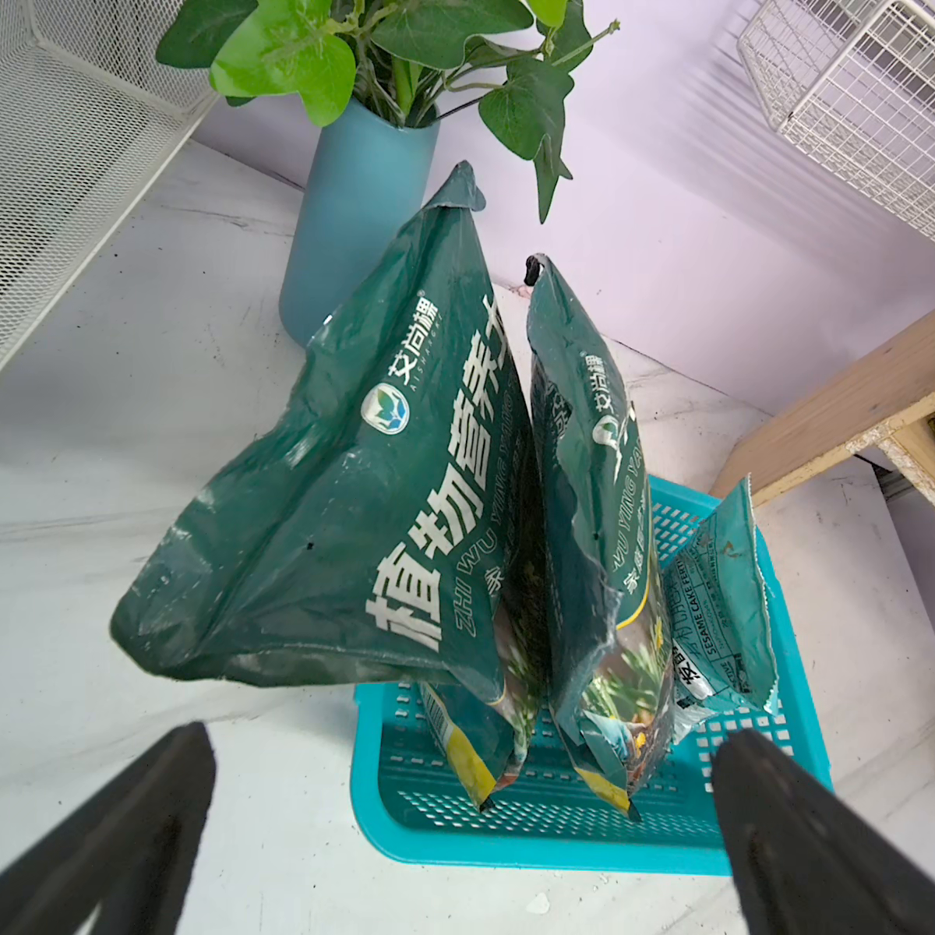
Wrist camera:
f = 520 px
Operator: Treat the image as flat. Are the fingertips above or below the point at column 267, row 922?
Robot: Above
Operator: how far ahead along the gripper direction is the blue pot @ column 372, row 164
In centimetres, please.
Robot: 33.2cm
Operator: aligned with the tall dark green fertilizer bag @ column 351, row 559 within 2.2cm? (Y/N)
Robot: N
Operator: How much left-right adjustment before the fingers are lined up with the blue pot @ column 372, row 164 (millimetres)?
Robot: Left: 69mm
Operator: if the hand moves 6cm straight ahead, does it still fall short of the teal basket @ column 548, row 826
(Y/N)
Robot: Y
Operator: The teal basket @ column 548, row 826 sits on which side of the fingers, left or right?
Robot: Right
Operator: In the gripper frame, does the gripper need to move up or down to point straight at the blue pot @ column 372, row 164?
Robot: Up
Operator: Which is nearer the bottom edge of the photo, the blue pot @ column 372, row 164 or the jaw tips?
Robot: The jaw tips
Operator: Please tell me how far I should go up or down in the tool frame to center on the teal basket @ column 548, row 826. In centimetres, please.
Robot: Down: 22.4cm
